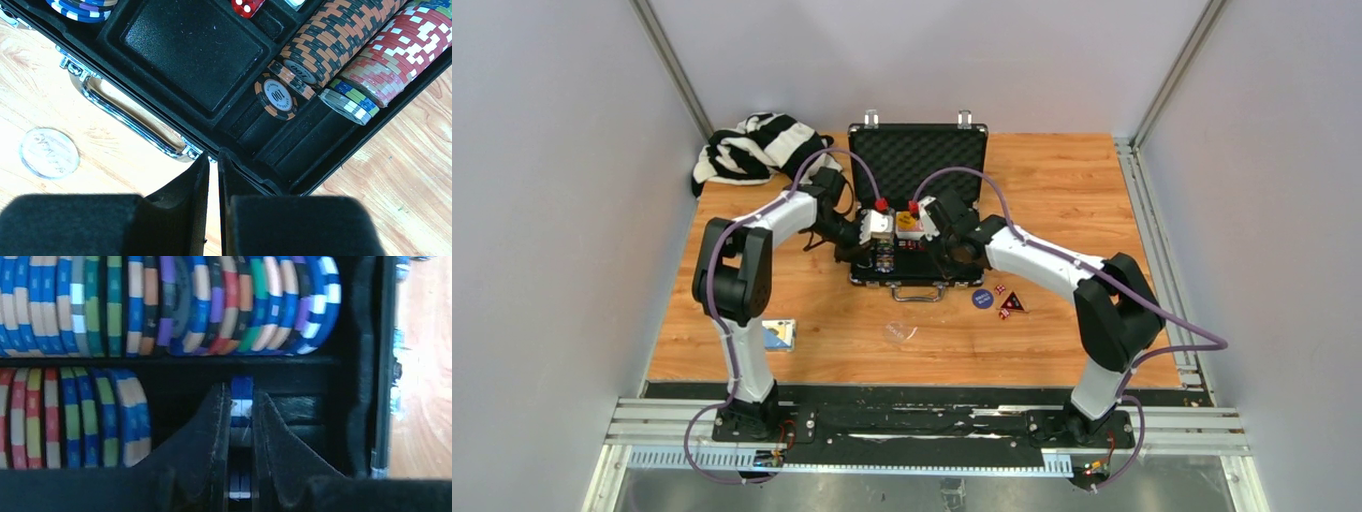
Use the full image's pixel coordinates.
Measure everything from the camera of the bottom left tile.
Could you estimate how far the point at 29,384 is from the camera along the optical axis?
13.8cm

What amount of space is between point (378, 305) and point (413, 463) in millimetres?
82

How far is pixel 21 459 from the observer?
135 mm

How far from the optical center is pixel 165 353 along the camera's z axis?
0.15 m

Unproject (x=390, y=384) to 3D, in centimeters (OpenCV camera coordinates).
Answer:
(5.2, 0.0, 13.8)

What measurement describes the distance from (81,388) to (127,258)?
4.2cm

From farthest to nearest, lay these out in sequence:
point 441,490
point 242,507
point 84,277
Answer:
point 242,507, point 84,277, point 441,490

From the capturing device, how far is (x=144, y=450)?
137 mm

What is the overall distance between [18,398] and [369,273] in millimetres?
112

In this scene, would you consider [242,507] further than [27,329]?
Yes

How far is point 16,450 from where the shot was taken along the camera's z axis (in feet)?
0.44

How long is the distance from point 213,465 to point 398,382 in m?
0.12

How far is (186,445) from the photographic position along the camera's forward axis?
93 mm

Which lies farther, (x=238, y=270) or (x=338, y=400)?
(x=338, y=400)

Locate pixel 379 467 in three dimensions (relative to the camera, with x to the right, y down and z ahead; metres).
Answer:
(0.051, 0.027, 0.146)

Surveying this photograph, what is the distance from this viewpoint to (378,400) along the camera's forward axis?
0.14 metres

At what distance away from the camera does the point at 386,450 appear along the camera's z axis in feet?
0.48
